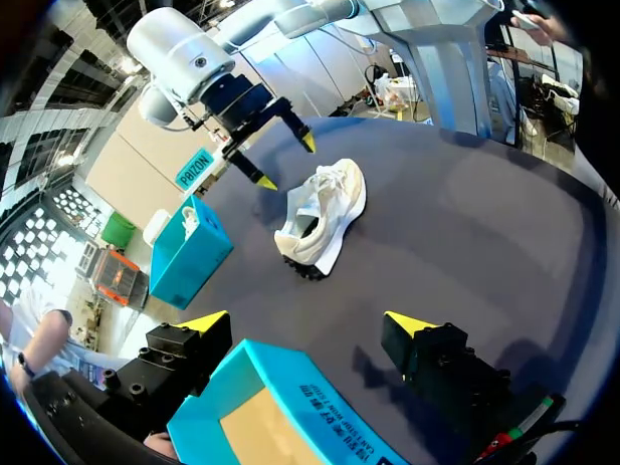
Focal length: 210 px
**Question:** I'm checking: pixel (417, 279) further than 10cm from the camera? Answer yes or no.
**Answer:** Yes.

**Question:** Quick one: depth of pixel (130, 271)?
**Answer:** 267.5cm.

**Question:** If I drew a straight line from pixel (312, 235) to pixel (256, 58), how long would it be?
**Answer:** 214.3cm.

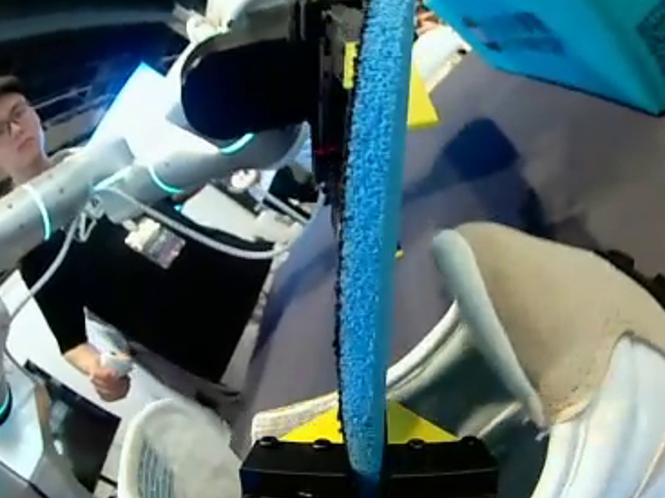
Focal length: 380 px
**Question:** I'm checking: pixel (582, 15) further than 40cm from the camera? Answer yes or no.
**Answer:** No.

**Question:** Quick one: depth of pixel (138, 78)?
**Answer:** 162.9cm.

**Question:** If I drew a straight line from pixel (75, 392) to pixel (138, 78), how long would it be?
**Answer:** 210.3cm.

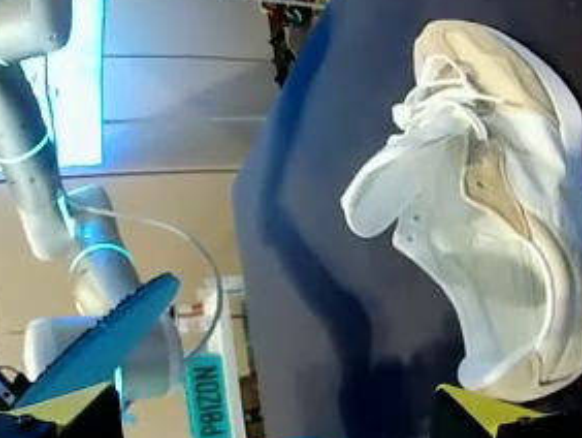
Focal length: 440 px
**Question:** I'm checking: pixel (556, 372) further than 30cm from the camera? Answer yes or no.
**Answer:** No.

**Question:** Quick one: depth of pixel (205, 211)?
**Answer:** 235.2cm.

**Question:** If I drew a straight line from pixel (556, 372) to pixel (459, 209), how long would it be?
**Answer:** 11.7cm.

